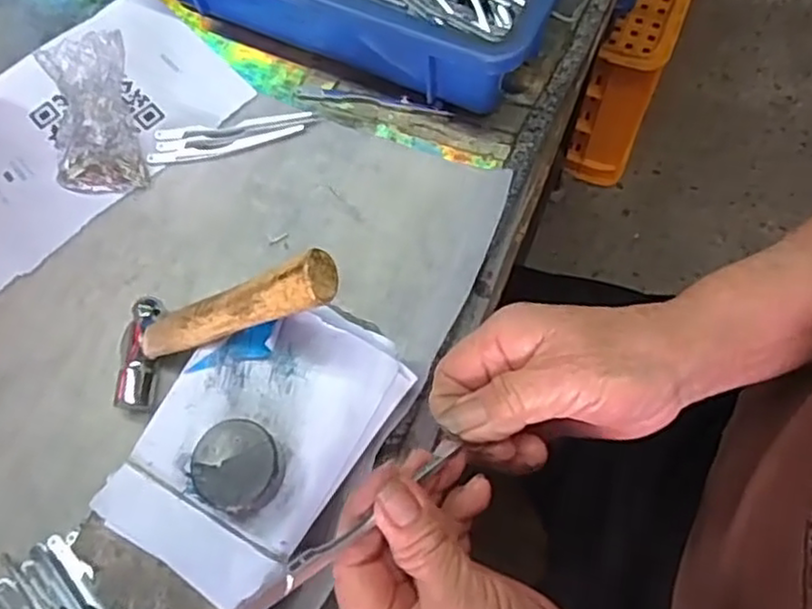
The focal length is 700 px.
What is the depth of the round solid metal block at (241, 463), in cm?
31.5
